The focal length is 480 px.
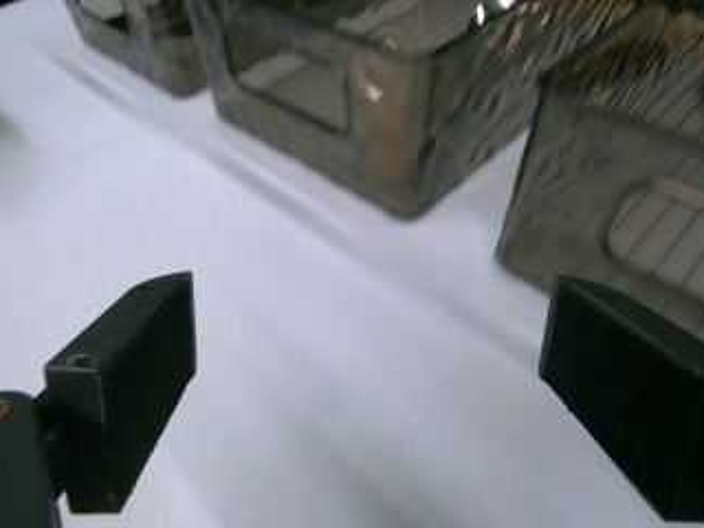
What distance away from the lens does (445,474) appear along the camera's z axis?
0.469ft

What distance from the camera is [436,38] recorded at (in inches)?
13.06

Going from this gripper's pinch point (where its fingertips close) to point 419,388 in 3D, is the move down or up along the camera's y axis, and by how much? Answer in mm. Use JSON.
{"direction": "down", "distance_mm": 35}

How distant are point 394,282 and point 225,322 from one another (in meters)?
0.07

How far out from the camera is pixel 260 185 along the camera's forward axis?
235 millimetres

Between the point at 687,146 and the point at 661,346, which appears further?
the point at 687,146

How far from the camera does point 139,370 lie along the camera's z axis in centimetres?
7.0

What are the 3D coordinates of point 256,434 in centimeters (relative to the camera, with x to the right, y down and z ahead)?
(-3.1, 5.5, 15.3)

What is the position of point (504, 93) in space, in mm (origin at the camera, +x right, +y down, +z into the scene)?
(67, -75, 215)

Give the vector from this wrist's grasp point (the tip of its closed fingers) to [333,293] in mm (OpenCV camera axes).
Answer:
(-9, 5, 76)

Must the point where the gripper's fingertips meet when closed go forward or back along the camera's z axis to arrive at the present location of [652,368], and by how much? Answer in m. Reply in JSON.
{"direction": "back", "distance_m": 0.041}

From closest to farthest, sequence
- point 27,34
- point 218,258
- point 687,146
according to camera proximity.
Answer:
point 687,146 < point 218,258 < point 27,34

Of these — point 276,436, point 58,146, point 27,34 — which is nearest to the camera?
point 276,436

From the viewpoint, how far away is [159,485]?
143mm

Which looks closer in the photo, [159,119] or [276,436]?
[276,436]

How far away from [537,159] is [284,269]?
0.10 meters

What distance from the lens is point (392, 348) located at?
17.2cm

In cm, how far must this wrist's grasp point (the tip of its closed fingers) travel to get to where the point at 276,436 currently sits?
6.8

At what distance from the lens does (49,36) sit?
38.1 centimetres

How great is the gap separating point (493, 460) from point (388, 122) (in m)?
0.12

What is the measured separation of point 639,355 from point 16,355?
203mm

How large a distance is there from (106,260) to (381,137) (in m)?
0.13

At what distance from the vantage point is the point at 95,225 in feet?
0.73

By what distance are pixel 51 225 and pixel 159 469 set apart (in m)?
0.14

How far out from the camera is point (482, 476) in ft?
0.47

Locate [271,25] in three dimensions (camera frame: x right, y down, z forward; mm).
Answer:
(-33, -98, 194)

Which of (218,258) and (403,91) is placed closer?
(403,91)
